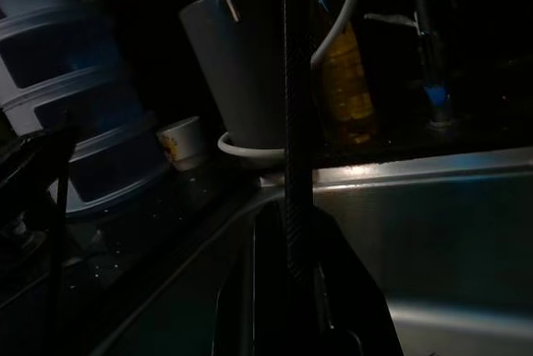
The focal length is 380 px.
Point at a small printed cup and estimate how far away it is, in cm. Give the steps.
Position in the image: (181, 139)
Opposite edges: (176, 122), (191, 167)
Size in pixels = √((191 - 176)² + (167 - 122)²) = 47 px
Physical size ≈ 8.5 cm
Distance from the camera = focal length · physical size / size in pixels = 380 · 8.5 / 47 = 68.7 cm
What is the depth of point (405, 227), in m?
0.42
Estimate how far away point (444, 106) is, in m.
0.42
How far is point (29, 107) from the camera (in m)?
0.58
